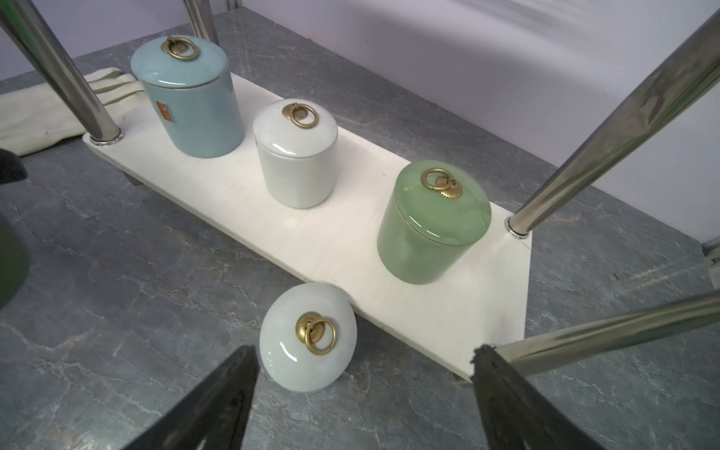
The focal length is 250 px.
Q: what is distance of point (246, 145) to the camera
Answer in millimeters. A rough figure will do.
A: Approximately 313 mm.
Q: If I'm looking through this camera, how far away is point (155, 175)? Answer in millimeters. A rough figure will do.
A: Approximately 268 mm.
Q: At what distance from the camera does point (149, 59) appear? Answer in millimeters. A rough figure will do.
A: Approximately 224 mm.
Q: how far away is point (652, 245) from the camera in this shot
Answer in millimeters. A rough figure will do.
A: Approximately 440 mm.
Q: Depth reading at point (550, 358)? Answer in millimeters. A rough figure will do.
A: Approximately 165 mm.
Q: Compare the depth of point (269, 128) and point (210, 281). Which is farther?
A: Point (210, 281).
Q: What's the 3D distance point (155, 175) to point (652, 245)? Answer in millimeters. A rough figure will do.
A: Approximately 754 mm.
